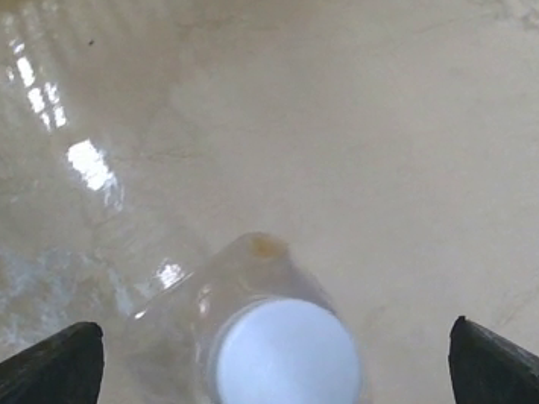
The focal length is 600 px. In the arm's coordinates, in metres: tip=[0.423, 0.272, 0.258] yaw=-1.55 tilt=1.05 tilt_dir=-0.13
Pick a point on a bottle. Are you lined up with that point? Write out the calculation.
Bottle: at (242, 357)
Spot straight below the gripper: (269, 333)
Error right in the picture ≈ -0.007 m
Error up in the picture ≈ -0.007 m
Picture right, in the arm's axes = (cos(yaw), sin(yaw)) = (cos(-1.55), sin(-1.55)) = (0.021, -1.000)
Picture up, in the arm's axes = (-sin(yaw), cos(yaw)) = (1.000, 0.021)
Move = error right × picture right + error up × picture up = -0.007 × (0.021, -1.000) + (-0.007) × (1.000, 0.021) = (-0.007, 0.007) m
Target = tip + move = (0.423, 0.272) + (-0.007, 0.007) = (0.416, 0.279) m
Length of the move = √((-0.007)² + 0.007²) = 0.010 m
Lined up (within 0.02 m)? 0.010 < 0.02, so yes
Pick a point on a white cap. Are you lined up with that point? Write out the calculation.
White cap: at (286, 365)
Spot straight below the gripper: (269, 333)
Error right in the picture ≈ 0.004 m
Error up in the picture ≈ -0.008 m
Picture right, in the arm's axes = (cos(yaw), sin(yaw)) = (cos(-1.55), sin(-1.55)) = (0.021, -1.000)
Picture up, in the arm's axes = (-sin(yaw), cos(yaw)) = (1.000, 0.021)
Move = error right × picture right + error up × picture up = 0.004 × (0.021, -1.000) + (-0.008) × (1.000, 0.021) = (-0.008, -0.004) m
Target = tip + move = (0.423, 0.272) + (-0.008, -0.004) = (0.415, 0.268) m
Length of the move = √((-0.008)² + (-0.004)²) = 0.009 m
Lined up (within 0.02 m)? 0.009 < 0.02, so yes
